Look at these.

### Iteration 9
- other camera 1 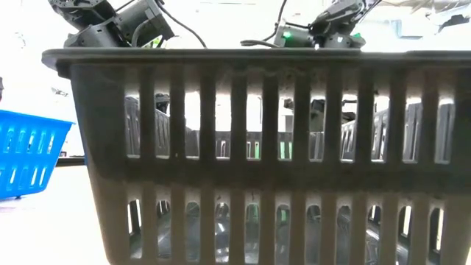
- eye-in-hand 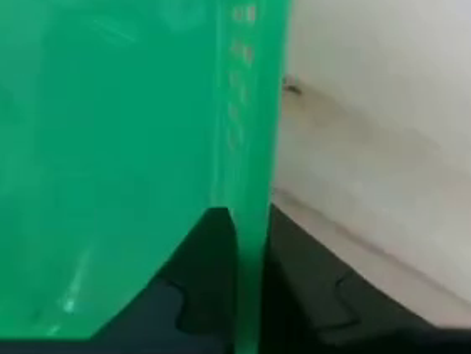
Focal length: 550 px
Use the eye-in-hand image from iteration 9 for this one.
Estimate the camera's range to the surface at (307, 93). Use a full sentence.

The surface at (307, 93) lies at roughly 14.7 centimeters from the camera.

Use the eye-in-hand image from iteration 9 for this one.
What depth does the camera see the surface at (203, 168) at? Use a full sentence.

Relative to the camera, the surface at (203, 168) sits at a depth of 15.5 centimeters.


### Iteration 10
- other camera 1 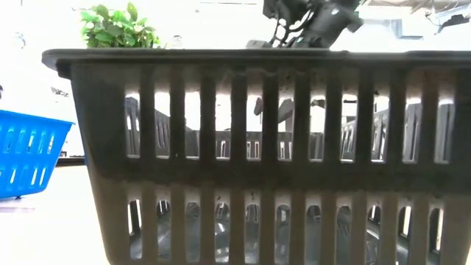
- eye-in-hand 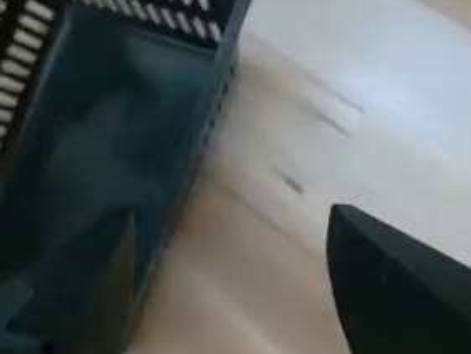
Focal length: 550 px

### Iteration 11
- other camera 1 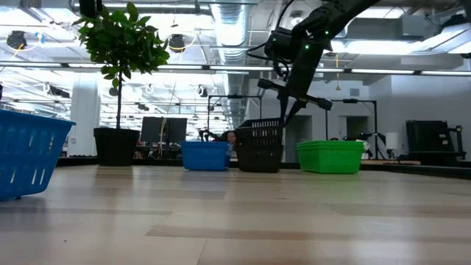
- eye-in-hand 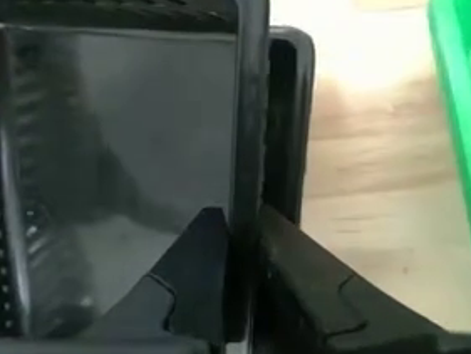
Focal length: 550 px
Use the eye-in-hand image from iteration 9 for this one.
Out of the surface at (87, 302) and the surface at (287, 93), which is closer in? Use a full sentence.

In the depth comparison of the surface at (87, 302) and the surface at (287, 93), the closer one is the surface at (287, 93).

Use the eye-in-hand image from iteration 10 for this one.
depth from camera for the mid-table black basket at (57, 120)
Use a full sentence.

The distance between the camera and the mid-table black basket at (57, 120) comes out to 25.0 centimeters.

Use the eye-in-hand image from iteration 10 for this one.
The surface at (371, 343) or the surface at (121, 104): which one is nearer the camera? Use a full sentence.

When the surface at (371, 343) and the surface at (121, 104) are compared by distance to the camera, the closer is the surface at (371, 343).

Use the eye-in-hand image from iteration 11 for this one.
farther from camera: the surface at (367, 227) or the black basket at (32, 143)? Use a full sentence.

Depth comparison of the surface at (367, 227) and the black basket at (32, 143): the farther is the surface at (367, 227).

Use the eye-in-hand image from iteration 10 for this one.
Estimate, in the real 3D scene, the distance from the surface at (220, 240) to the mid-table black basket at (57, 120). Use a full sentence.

The surface at (220, 240) and the mid-table black basket at (57, 120) sit about 9.7 centimeters from each other.

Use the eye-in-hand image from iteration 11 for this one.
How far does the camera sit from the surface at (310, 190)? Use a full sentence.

The camera is separated from the surface at (310, 190) by 23.1 centimeters.

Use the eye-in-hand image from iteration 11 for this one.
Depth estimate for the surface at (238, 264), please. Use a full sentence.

Relative to the camera, the surface at (238, 264) sits at a depth of 9.2 centimeters.

